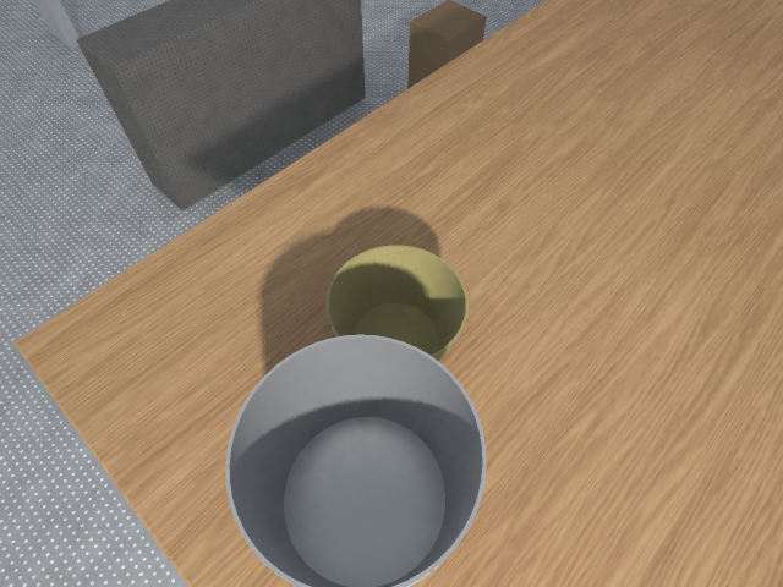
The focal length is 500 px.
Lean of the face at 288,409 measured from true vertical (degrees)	4°
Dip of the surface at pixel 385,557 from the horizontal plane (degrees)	0°
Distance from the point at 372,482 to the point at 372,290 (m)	0.15 m
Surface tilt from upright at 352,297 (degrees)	15°
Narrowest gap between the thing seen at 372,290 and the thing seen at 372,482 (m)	0.01 m
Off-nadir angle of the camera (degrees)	34°
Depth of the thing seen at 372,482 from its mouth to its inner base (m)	0.11 m
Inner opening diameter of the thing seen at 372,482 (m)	0.12 m
